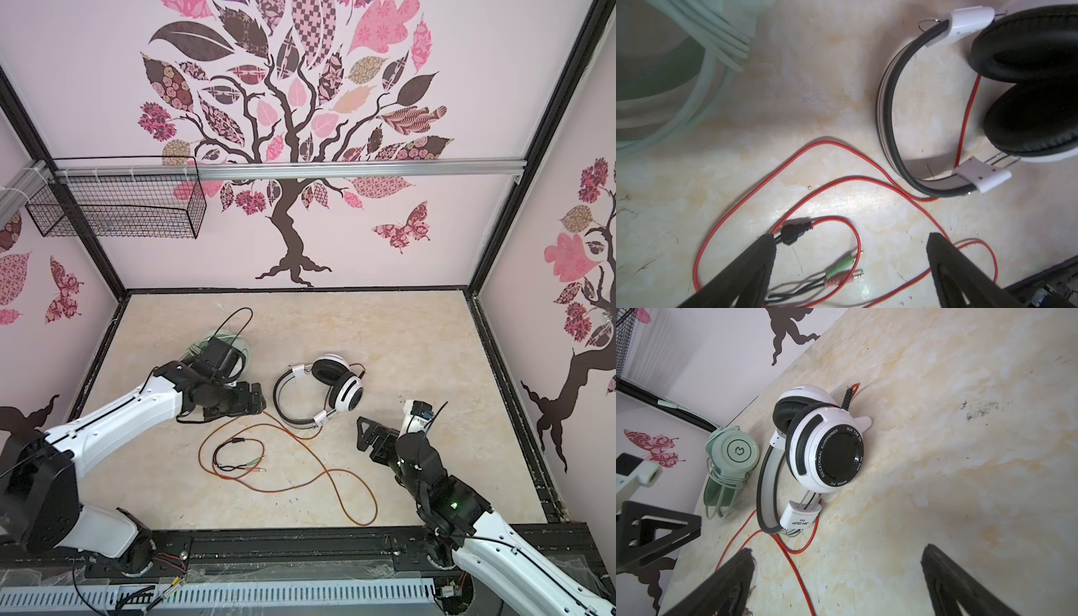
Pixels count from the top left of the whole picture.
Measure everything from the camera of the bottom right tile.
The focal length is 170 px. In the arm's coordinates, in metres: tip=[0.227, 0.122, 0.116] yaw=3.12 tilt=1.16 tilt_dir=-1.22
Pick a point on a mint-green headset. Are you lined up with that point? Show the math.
Mint-green headset: pixel (736, 453)
Spot straight below the gripper: (907, 561)
Error right in the image ≈ -0.328 m
Error up in the image ≈ 0.212 m
Image right, in the arm's axes = (cos(yaw), sin(yaw)) = (cos(3.12), sin(3.12)) = (-1.000, 0.022)
Image up, in the arm's axes = (-sin(yaw), cos(yaw)) = (-0.022, -1.000)
Move = error right × image right + error up × image up = -0.328 × (-1.000, 0.022) + 0.212 × (-0.022, -1.000) = (0.323, -0.219) m
Target = tip + move = (0.227, 0.122) + (0.323, -0.219) = (0.550, -0.097) m
Length of the move = √(0.323² + (-0.219)²) = 0.390 m
Lined up (within 0.02 m)? 0.390 ≥ 0.02, so no
